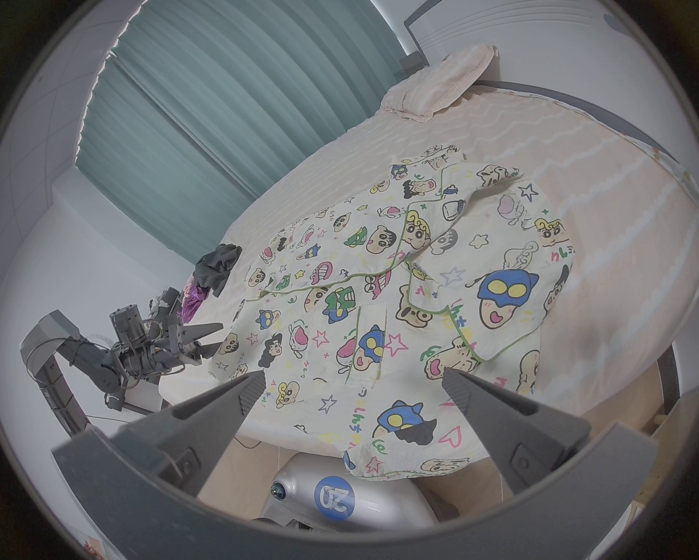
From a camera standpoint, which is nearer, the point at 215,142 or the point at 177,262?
the point at 215,142

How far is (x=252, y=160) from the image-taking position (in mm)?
1367

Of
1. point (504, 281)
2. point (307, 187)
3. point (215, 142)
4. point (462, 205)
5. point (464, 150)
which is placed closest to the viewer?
point (504, 281)

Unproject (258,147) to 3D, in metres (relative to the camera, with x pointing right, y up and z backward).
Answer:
(-0.759, 1.110, -1.290)

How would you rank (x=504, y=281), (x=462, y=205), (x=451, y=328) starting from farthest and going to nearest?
(x=462, y=205)
(x=451, y=328)
(x=504, y=281)

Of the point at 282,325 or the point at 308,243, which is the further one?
the point at 308,243

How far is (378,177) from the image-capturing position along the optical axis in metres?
0.409

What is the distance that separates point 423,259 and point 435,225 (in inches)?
1.87

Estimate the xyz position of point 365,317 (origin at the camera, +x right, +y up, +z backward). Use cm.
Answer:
(2.0, -4.4, -22.1)

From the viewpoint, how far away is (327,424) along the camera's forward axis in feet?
0.562

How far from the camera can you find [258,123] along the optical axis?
1.137 meters

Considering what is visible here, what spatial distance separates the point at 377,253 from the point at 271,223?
0.585m

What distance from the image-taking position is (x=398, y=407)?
0.475 ft

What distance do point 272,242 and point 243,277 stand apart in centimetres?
15.3

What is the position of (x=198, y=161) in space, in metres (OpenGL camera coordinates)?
(-1.377, 1.088, -1.264)

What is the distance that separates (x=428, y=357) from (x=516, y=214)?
19.9 centimetres

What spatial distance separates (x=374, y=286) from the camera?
23.8cm

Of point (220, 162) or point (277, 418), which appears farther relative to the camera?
point (220, 162)

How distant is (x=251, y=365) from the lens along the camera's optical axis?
0.294 m

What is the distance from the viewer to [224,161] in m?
1.320

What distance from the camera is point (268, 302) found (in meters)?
0.367

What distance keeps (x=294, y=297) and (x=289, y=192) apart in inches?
27.41

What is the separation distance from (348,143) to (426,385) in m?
0.986
